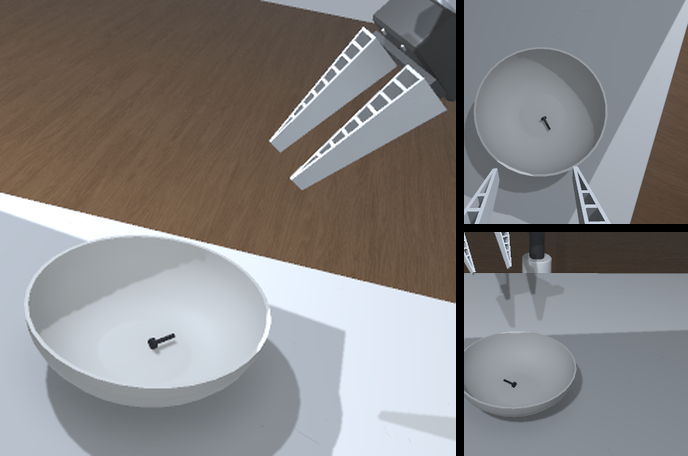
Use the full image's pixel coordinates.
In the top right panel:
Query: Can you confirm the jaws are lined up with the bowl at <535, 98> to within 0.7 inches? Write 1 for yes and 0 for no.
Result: 0
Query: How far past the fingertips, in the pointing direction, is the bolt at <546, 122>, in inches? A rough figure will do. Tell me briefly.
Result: 7 inches more.
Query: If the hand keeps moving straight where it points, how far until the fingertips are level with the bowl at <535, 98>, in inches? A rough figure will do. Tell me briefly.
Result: Approximately 8 inches.
